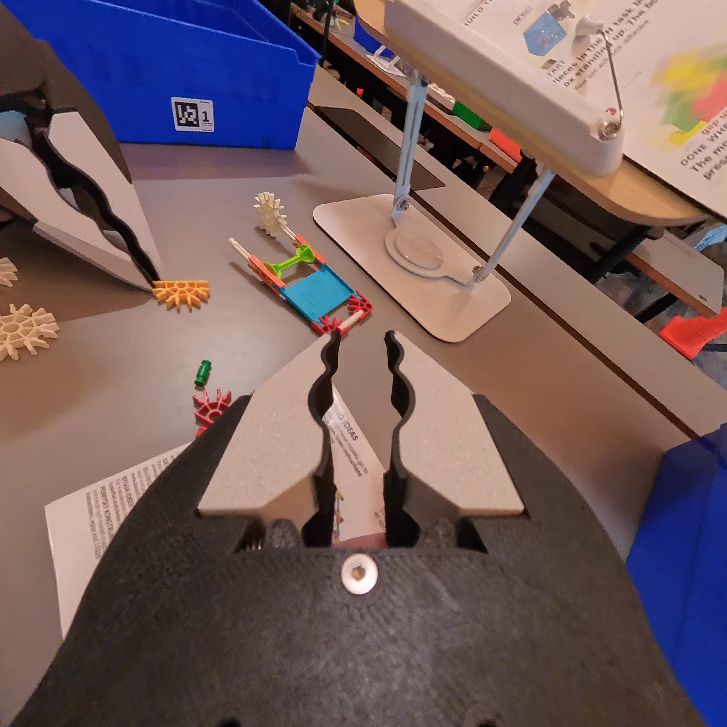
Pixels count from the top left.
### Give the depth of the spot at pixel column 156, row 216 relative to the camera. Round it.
0.27 m, roughly.

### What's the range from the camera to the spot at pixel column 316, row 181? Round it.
About 0.39 m.

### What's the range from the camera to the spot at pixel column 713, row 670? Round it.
I'd say 0.13 m.

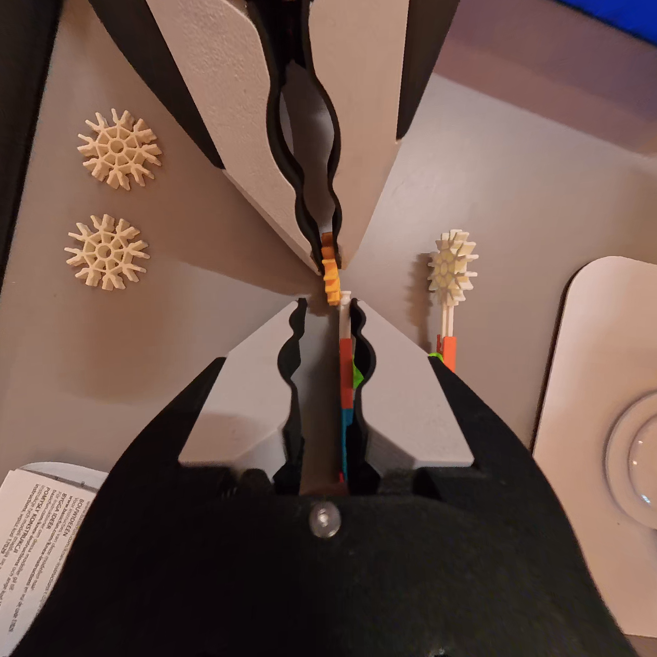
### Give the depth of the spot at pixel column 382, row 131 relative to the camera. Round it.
0.09 m, roughly.

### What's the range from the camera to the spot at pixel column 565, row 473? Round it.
About 0.17 m.

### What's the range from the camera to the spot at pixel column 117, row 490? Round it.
I'd say 0.06 m.

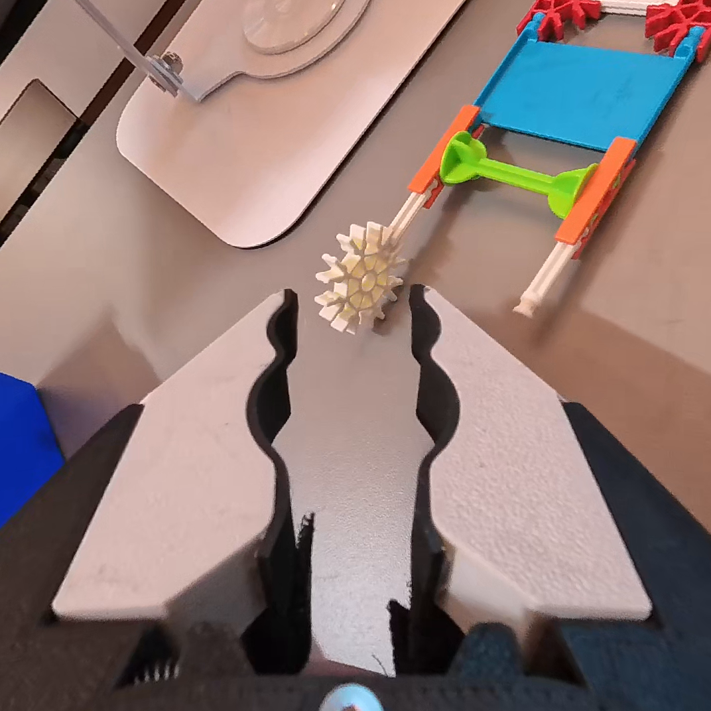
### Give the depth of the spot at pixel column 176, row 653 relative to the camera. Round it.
0.07 m, roughly.

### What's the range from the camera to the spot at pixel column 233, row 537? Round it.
About 0.07 m.

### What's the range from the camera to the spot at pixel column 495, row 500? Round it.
I'd say 0.08 m.

